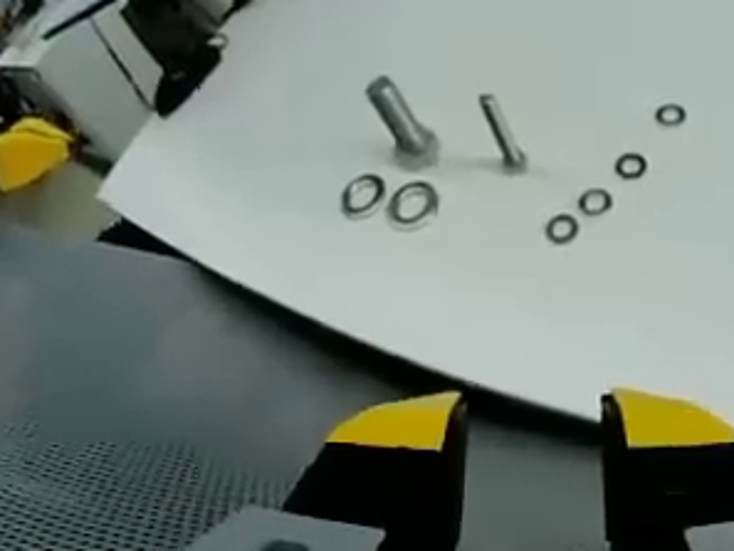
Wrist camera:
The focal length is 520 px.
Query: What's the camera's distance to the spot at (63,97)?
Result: Approx. 206.8 centimeters.
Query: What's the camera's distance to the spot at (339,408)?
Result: Approx. 30.4 centimeters.
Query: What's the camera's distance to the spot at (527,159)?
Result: Approx. 31.3 centimeters.
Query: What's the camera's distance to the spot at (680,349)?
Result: Approx. 21.6 centimeters.
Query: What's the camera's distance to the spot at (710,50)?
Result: Approx. 27.4 centimeters.
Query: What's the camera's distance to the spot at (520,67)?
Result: Approx. 35.4 centimeters.
